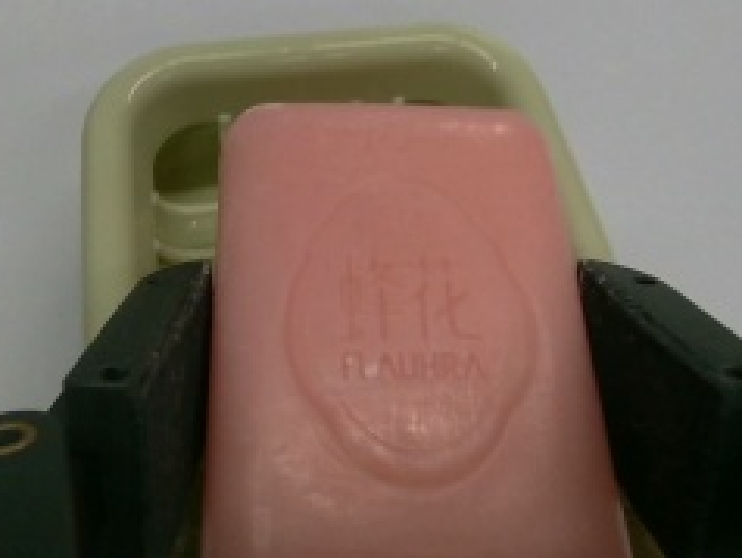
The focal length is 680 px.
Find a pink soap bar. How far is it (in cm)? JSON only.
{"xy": [416, 519], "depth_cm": 7.1}
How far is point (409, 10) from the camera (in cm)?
17.6
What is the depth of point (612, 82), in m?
0.168
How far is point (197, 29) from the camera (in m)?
0.169
